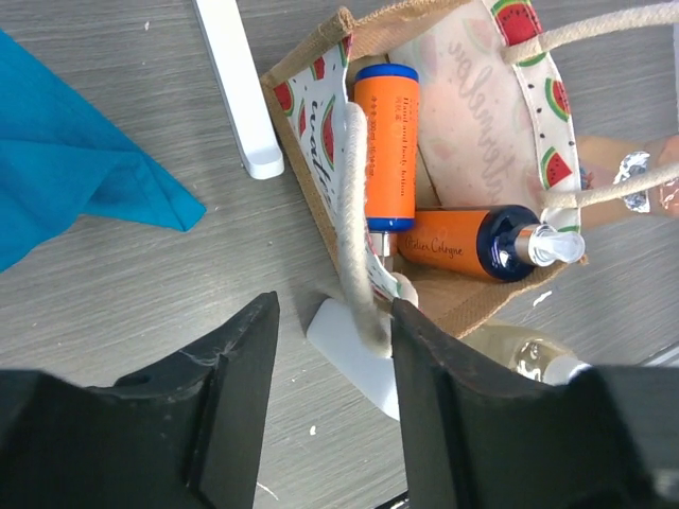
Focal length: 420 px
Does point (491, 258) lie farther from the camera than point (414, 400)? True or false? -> true
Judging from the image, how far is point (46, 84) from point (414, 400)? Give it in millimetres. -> approx. 336 mm
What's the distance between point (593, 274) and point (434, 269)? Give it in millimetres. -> approx. 291 mm
